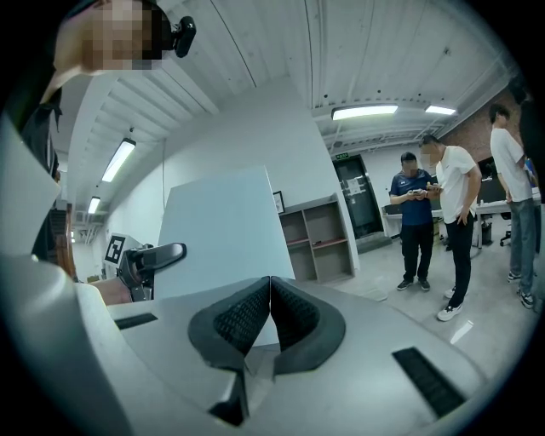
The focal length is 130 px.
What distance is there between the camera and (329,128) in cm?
213.5

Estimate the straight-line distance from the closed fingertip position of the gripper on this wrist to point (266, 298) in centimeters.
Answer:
1.9

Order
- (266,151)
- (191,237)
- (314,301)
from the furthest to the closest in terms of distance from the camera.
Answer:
1. (266,151)
2. (191,237)
3. (314,301)

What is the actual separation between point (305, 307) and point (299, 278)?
1017mm

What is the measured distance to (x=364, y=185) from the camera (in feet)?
10.935

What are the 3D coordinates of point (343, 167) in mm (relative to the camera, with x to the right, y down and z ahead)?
(2169, -1477, 3487)

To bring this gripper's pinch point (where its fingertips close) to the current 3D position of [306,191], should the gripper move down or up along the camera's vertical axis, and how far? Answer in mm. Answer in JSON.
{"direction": "up", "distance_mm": 251}

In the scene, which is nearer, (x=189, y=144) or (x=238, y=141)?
(x=238, y=141)

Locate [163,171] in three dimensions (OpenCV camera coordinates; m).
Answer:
(-1.563, -0.634, 1.460)

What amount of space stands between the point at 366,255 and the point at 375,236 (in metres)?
0.747

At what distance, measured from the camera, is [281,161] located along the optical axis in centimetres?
106.6

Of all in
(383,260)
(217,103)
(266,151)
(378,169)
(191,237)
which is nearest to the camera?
(191,237)

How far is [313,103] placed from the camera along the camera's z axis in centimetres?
160.2

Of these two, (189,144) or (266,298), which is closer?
(266,298)

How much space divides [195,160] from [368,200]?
425.6 cm

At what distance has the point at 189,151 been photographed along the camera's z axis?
1.347m

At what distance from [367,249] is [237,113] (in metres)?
4.012

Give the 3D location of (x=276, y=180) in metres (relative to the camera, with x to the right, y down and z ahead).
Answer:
(0.034, -0.296, 1.067)

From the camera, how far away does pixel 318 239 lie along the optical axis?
96.0cm

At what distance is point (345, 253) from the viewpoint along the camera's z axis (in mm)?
898

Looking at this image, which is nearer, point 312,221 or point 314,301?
point 314,301

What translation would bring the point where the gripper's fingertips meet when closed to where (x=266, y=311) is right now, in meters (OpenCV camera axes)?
(0.002, 0.031, -0.008)

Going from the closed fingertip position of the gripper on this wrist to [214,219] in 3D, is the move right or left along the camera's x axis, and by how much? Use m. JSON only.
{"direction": "left", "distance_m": 0.093}

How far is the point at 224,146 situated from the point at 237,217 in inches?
52.17

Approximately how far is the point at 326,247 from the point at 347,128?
273.1 cm

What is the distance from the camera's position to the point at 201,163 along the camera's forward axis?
4.209 feet

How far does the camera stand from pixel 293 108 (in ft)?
3.488
